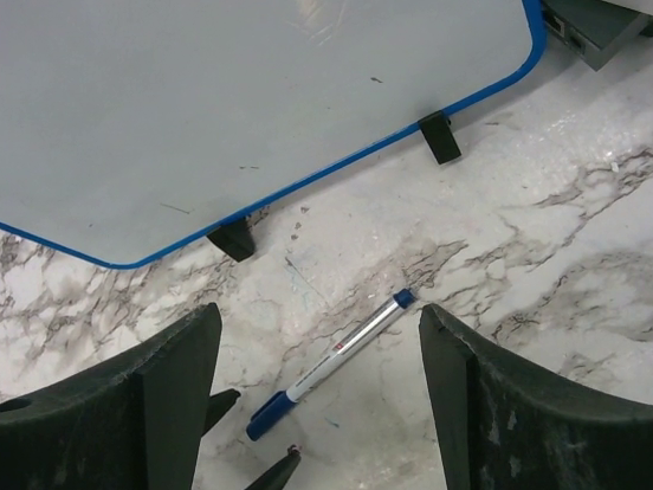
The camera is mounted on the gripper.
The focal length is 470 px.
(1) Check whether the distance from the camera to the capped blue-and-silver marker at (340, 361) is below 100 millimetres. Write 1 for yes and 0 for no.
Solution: 0
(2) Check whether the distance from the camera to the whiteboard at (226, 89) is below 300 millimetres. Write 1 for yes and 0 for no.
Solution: 1
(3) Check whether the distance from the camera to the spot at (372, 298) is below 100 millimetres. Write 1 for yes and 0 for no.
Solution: 0
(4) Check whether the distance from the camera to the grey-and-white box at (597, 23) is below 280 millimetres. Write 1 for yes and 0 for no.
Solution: 1
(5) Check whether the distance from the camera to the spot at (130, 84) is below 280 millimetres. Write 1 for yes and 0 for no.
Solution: 1
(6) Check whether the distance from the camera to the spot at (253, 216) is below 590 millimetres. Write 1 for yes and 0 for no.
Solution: 1
